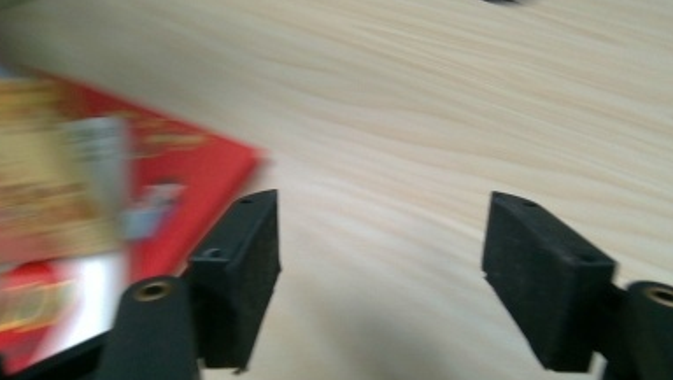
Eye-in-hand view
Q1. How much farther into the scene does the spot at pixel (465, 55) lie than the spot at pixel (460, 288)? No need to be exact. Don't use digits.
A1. Three inches.

